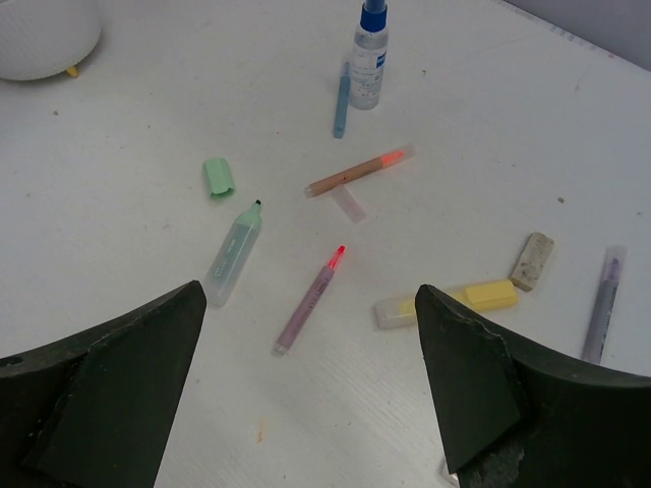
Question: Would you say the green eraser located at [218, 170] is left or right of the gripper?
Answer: Left.

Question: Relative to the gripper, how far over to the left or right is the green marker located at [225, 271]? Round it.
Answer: Left by 0.08 m.

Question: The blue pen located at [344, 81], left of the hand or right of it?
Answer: Right.

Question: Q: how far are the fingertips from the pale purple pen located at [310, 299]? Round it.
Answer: 0.18 m.

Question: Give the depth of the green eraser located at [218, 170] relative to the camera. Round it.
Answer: 0.38 m.

